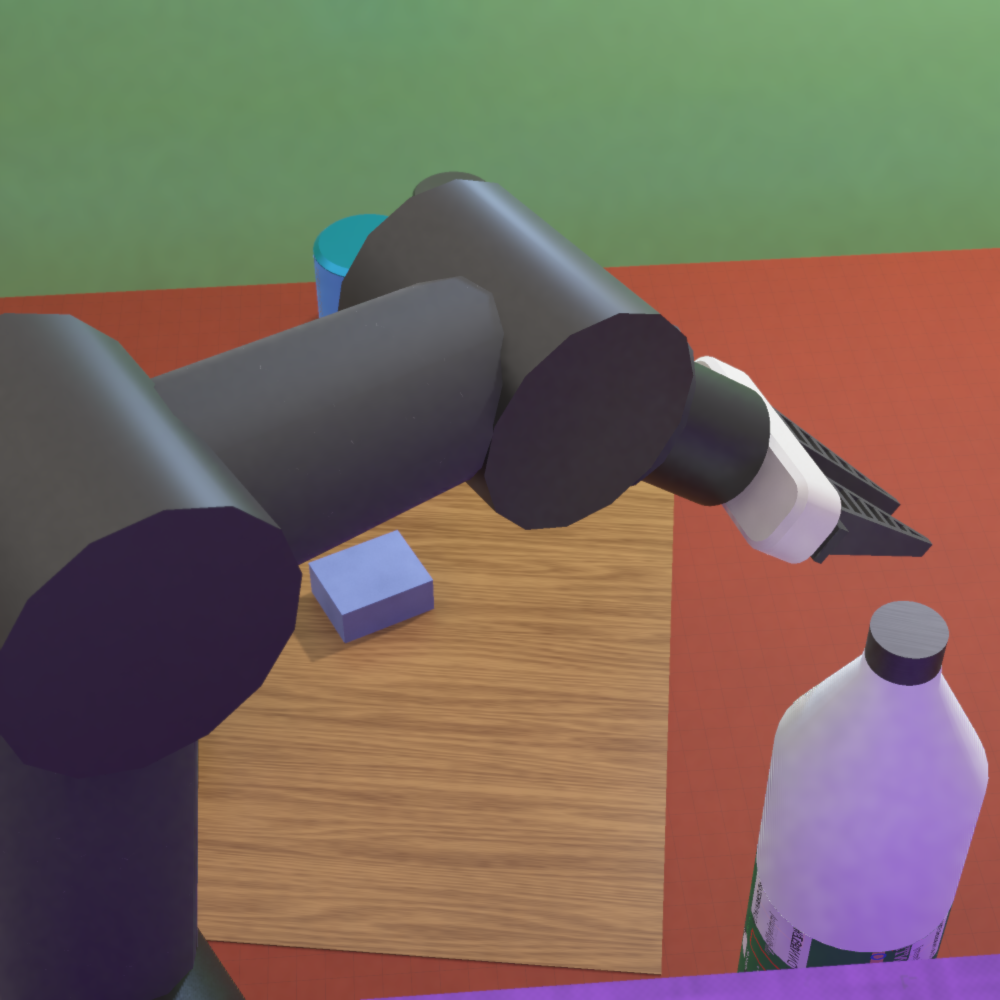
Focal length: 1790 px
The 3D distance between the block at <371, 586> and the bottle at <867, 808> comes to 46 cm.
Along the camera's viewing axis, the block at <371, 586> is 110 cm out.
The z-distance from the camera to point <289, 666> is 109 cm.
The range from the camera to point <780, 951> is 79 cm.
Point <780, 951> and point <289, 666> are 40 cm apart.
